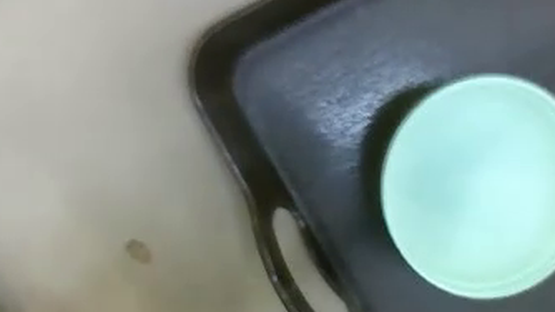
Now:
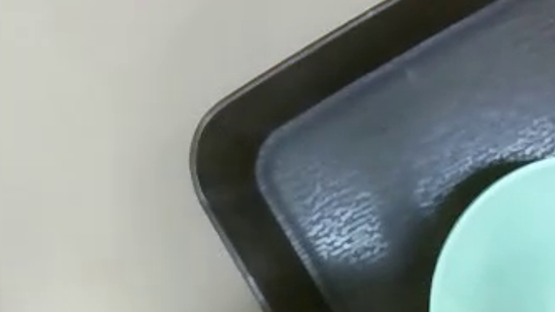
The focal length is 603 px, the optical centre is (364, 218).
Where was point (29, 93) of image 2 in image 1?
[37, 10]
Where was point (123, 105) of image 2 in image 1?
[124, 23]
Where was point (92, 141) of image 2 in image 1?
[94, 53]
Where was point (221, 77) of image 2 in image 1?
[210, 3]
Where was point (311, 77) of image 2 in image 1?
[287, 7]
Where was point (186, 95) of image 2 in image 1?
[180, 17]
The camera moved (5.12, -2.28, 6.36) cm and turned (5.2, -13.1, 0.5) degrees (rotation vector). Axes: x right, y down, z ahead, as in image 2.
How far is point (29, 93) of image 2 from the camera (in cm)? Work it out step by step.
Match in image 1: (37, 10)
Lens distortion: too large to triangulate
Depth ~ 24.7 cm
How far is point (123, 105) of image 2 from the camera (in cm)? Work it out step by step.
Match in image 1: (124, 23)
Lens distortion: too large to triangulate
Depth ~ 25.2 cm
